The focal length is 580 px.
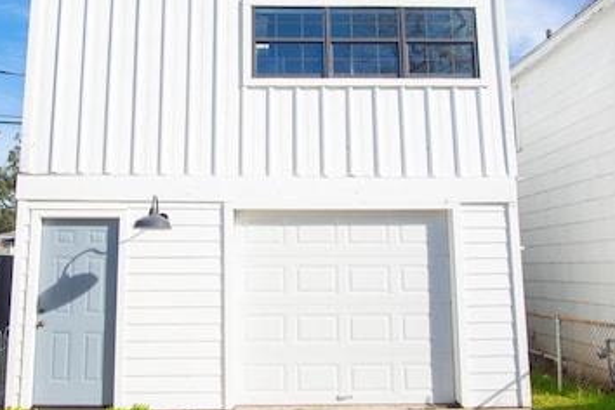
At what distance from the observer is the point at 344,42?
23.6 ft

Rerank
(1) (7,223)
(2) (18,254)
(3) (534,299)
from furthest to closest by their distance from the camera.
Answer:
(1) (7,223) > (3) (534,299) > (2) (18,254)

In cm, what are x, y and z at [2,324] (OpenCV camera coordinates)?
(-770, 300, 1416)

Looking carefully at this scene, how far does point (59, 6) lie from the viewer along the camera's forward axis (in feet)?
22.3

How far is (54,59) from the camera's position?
265 inches

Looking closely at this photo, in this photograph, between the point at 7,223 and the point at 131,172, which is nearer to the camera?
the point at 131,172

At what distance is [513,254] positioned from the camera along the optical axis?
706cm

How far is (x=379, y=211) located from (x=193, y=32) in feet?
10.4

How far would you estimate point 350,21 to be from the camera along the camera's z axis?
7230 millimetres

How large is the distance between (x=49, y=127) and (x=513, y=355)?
6026 mm

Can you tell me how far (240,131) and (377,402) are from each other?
3512 mm

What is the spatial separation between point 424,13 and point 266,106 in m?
2.39

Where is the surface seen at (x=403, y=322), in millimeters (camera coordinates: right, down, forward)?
(1099, 1346, 6965)

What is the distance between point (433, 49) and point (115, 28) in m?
3.99

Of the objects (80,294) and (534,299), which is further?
(534,299)

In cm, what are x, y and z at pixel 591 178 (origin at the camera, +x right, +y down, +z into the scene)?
(399, -41, 855)

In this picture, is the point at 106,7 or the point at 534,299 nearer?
the point at 106,7

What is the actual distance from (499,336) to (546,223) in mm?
3564

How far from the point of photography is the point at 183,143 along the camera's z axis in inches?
267

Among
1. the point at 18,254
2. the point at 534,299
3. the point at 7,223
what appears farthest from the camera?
the point at 7,223

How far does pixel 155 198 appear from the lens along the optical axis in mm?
6493

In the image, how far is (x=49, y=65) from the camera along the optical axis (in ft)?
22.0

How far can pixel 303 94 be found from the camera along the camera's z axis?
6.99m
